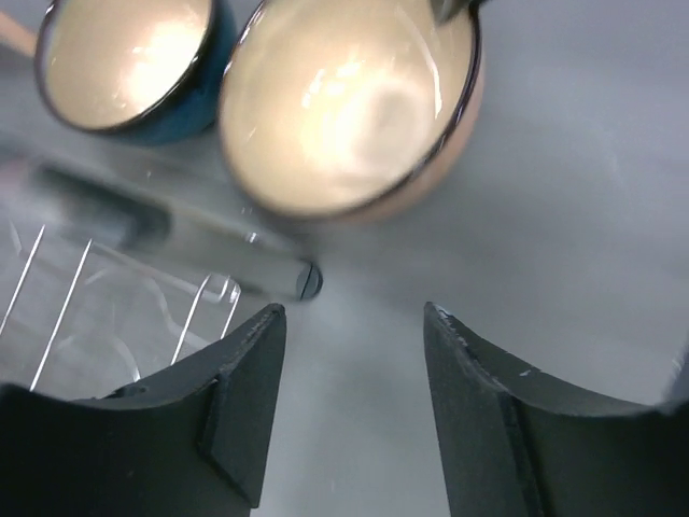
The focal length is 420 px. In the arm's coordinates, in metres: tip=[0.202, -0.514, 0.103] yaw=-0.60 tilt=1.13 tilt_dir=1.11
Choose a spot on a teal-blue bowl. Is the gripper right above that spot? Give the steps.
Teal-blue bowl: at (124, 59)
Where the gripper would land: (397, 329)
Gap right in the image ≈ -0.154 m
Gap up in the image ≈ 0.162 m
Image right, in the arm's axes = (cos(yaw), sin(yaw)) = (cos(-0.60), sin(-0.60)) = (0.825, -0.565)
Image up, in the arm's axes = (-sin(yaw), cos(yaw)) = (0.565, 0.825)
Move = gap right × image right + gap up × image up = -0.154 × (0.825, -0.565) + 0.162 × (0.565, 0.825) = (-0.036, 0.221) m
Goal = tip + move = (0.202, -0.514) + (-0.036, 0.221) = (0.166, -0.293) m
Length of the move = √((-0.036)² + 0.221²) = 0.224 m
Lined up (within 0.02 m)? 0.224 ≥ 0.02, so no
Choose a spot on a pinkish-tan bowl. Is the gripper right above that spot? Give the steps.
Pinkish-tan bowl: at (350, 102)
Where the gripper would land: (397, 329)
Gap right in the image ≈ -0.018 m
Gap up in the image ≈ 0.124 m
Image right, in the arm's axes = (cos(yaw), sin(yaw)) = (cos(-0.60), sin(-0.60)) = (0.825, -0.565)
Image up, in the arm's axes = (-sin(yaw), cos(yaw)) = (0.565, 0.825)
Move = gap right × image right + gap up × image up = -0.018 × (0.825, -0.565) + 0.124 × (0.565, 0.825) = (0.055, 0.112) m
Goal = tip + move = (0.202, -0.514) + (0.055, 0.112) = (0.257, -0.402) m
Length of the move = √(0.055² + 0.112²) = 0.125 m
Lined up (within 0.02 m)? 0.125 ≥ 0.02, so no
